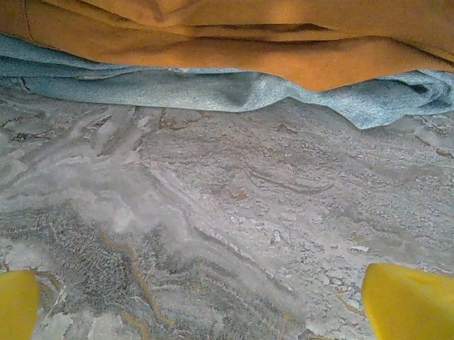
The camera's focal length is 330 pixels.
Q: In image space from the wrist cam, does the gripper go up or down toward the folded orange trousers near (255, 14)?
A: up
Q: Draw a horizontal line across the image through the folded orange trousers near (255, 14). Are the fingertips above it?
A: no
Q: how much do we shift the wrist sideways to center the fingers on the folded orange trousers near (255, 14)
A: right by 0.03 meters
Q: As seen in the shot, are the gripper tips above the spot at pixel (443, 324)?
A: yes
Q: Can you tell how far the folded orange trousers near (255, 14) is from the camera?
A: roughly 0.18 meters
